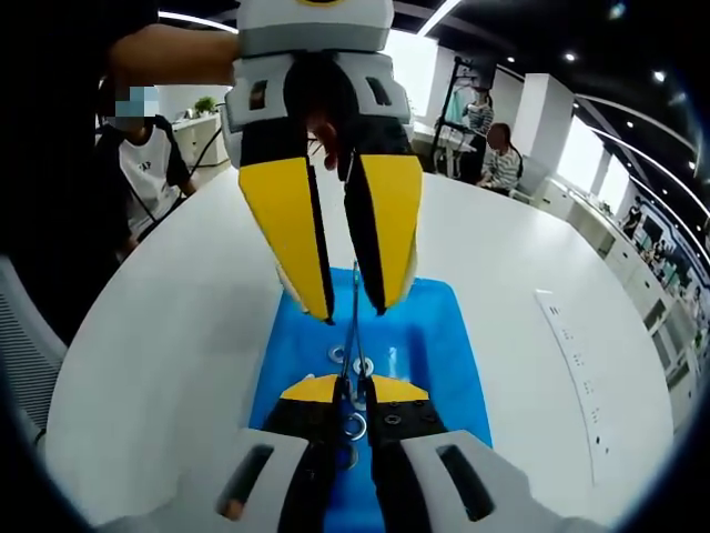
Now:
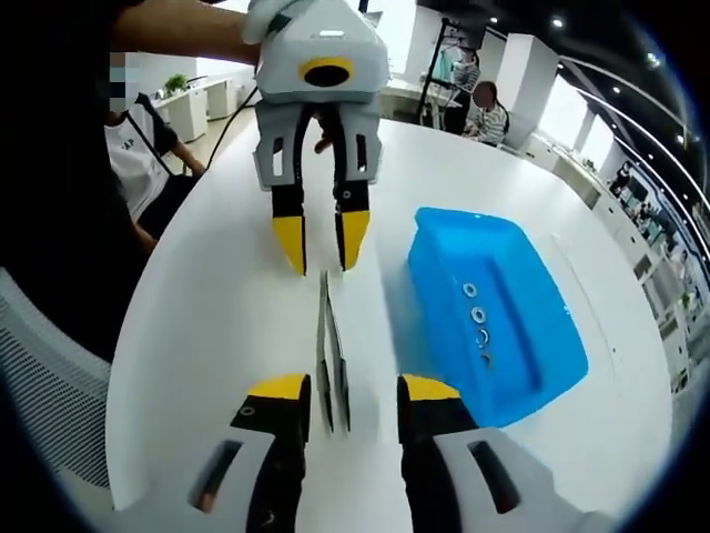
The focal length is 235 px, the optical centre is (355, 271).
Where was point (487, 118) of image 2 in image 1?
[500, 162]
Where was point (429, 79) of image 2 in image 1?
[442, 121]
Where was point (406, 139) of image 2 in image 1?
hidden
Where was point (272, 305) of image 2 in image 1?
[166, 340]
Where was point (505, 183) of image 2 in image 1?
[489, 231]
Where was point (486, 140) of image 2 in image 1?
[499, 186]
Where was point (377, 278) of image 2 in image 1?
[258, 336]
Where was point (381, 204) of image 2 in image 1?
hidden
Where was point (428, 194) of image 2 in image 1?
hidden
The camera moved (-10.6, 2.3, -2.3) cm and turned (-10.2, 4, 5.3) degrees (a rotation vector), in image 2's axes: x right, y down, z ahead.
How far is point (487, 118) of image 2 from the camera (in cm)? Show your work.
Match in image 1: (500, 162)
Lens distortion: too large to triangulate
Depth ≈ 147.3 cm
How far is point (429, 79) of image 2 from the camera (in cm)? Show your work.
Match in image 1: (442, 121)
Lens distortion: too large to triangulate
Depth ≈ 119.9 cm
